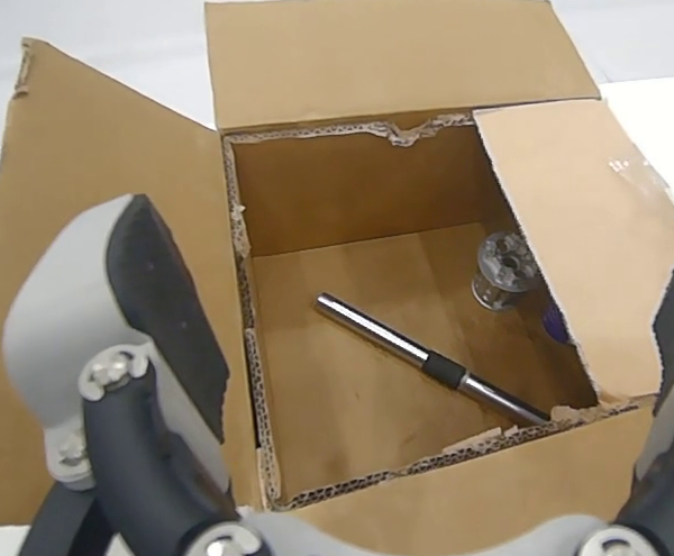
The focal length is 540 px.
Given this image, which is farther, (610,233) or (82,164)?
(610,233)

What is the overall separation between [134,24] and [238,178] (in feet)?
4.713

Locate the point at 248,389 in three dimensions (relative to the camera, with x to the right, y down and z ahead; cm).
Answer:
(-4.2, 5.4, 28.1)

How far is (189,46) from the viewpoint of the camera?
1.523 meters

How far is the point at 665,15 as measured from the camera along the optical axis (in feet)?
5.744

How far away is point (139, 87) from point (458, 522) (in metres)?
1.451

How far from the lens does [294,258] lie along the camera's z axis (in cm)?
49.8

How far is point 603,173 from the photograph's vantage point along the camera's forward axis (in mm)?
366

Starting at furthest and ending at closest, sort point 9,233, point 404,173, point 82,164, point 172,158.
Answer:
point 404,173 > point 172,158 > point 82,164 > point 9,233

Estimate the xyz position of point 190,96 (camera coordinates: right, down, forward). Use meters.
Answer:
(-0.387, -0.480, 1.430)

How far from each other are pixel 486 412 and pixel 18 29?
167.8cm

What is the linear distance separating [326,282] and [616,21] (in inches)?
71.94

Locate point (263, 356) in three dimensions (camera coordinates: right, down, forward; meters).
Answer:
(-0.057, 0.062, 0.453)

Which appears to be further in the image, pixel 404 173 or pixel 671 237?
pixel 404 173

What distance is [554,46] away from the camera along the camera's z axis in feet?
1.372

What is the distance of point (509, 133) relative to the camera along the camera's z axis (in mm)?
380

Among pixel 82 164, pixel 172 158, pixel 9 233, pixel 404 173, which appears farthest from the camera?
pixel 404 173

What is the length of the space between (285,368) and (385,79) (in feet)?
0.788

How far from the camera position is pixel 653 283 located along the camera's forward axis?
0.325m

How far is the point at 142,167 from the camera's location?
0.290 metres

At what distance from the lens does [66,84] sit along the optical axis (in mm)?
274

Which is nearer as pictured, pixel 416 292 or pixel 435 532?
pixel 435 532

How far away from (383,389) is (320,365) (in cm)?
5.4
